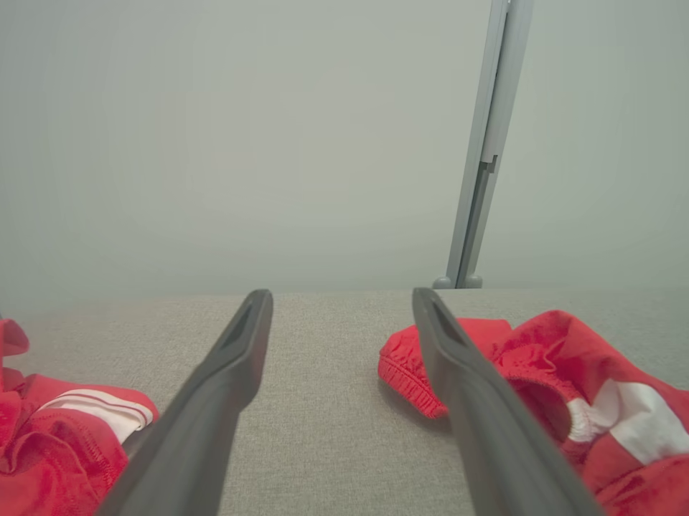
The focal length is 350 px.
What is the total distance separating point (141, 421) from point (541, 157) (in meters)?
0.78

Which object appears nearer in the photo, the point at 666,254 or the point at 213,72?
the point at 213,72

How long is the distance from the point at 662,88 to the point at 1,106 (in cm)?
117.6

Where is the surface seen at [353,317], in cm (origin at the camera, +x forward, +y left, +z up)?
(40.0, -1.0, -6.9)

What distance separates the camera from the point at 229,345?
8.3 centimetres

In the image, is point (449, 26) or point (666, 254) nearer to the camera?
point (449, 26)

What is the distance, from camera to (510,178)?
28.29 inches

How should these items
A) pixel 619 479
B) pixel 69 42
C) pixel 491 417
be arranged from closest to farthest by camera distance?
pixel 491 417
pixel 619 479
pixel 69 42

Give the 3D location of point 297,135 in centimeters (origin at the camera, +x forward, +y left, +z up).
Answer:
(63.6, 8.3, 21.6)

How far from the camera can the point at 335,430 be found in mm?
253

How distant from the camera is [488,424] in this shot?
63 mm

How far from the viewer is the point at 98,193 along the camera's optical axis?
632mm

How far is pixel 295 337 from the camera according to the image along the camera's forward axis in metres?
0.36

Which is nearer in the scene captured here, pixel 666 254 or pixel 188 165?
pixel 188 165

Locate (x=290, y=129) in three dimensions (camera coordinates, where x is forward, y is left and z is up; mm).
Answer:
(631, 95, 226)

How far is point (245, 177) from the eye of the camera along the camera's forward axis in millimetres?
653

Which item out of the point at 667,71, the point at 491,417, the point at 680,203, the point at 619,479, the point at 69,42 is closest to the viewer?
the point at 491,417

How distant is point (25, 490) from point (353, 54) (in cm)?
65.3

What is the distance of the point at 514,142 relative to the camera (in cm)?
68.9

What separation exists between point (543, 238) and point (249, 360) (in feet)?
2.76

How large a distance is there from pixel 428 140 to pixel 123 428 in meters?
0.63

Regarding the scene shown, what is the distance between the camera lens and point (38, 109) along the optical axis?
1.863 feet

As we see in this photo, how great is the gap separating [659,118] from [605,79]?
6.09 inches
